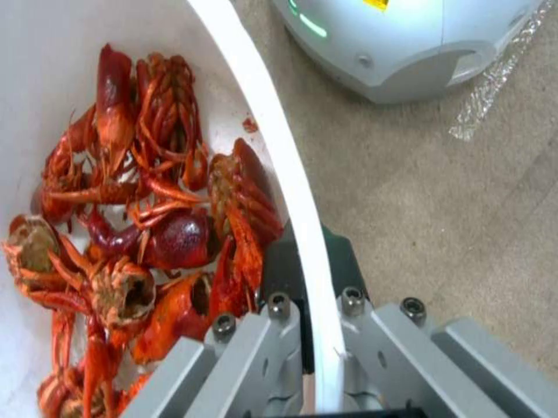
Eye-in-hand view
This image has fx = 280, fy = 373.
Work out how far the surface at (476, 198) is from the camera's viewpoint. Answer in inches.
It's roughly 24.4 inches from the lens.
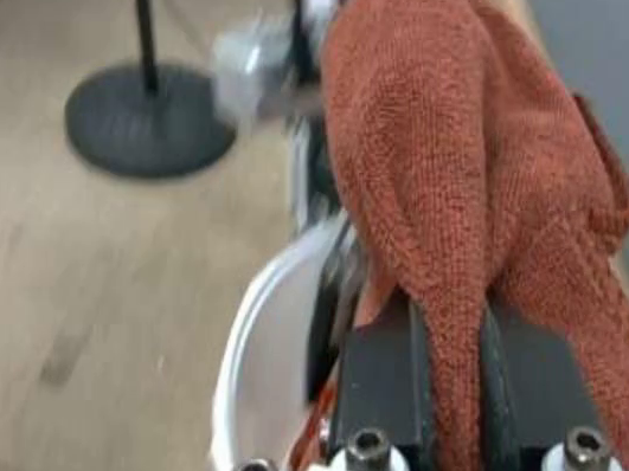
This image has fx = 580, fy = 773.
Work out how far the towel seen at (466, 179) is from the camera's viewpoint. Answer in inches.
It's roughly 4.9 inches from the lens.
